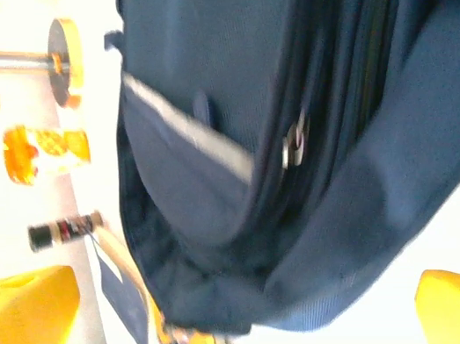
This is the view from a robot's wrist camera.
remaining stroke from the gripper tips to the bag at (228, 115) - 0.093 meters
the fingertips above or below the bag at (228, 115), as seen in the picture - below
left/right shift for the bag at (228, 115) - left by 0.010 meters
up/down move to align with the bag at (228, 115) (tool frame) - up by 0.017 meters
